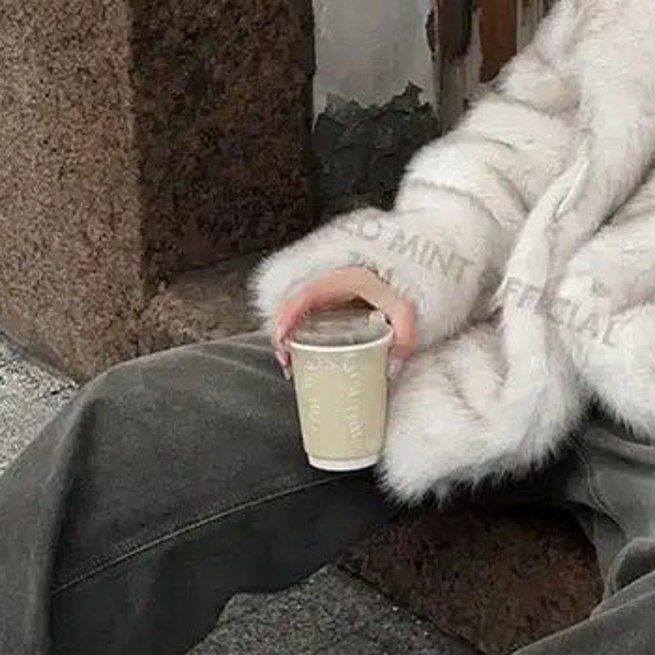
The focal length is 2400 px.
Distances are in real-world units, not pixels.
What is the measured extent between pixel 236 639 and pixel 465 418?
2.02 feet

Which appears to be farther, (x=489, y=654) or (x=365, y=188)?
(x=365, y=188)

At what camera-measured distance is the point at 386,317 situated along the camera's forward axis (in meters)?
2.84

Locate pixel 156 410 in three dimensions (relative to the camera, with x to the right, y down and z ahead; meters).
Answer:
(-0.20, 0.10, 2.80)

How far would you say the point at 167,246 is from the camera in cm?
366

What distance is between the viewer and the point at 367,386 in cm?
268

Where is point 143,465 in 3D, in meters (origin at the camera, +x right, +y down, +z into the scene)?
(-0.21, 0.16, 2.77)

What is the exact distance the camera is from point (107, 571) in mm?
2763

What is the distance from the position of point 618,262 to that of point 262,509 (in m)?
0.50

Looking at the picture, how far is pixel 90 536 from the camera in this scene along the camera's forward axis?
2746mm

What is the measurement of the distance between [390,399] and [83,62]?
102 centimetres

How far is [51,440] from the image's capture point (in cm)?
276

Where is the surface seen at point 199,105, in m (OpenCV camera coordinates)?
(-0.19, -0.33, 3.59)

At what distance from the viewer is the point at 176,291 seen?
366cm

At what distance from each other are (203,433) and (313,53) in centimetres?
104

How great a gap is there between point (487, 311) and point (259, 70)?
0.83m

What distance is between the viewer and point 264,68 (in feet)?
11.9

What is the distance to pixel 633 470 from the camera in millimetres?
2690

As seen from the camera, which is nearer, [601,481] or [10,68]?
[601,481]

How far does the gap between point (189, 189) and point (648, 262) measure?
1088mm
